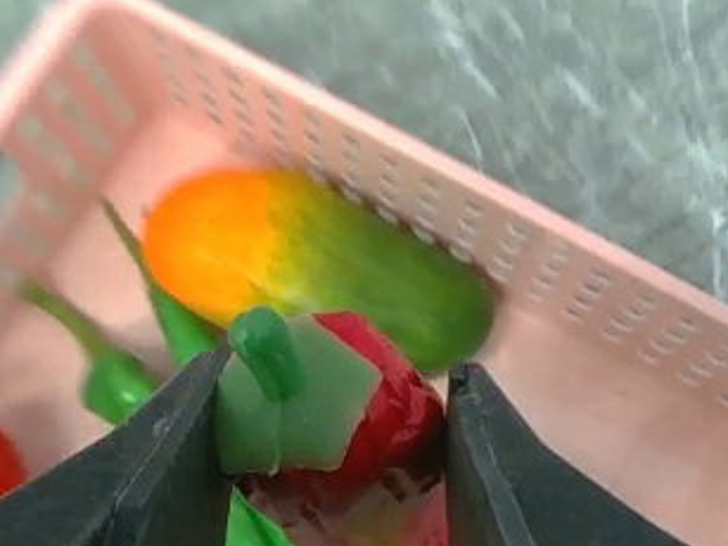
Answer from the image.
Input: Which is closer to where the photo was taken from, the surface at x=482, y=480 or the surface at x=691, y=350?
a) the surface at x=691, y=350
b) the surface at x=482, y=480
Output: b
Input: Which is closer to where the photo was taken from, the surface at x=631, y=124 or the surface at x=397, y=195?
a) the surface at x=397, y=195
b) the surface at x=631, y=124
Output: a
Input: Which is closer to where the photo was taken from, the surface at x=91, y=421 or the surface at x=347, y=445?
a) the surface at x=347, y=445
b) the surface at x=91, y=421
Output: a
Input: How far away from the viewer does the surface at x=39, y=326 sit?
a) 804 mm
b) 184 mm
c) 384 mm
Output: c
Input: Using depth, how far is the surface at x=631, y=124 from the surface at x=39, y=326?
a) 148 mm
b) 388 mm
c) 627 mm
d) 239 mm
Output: d
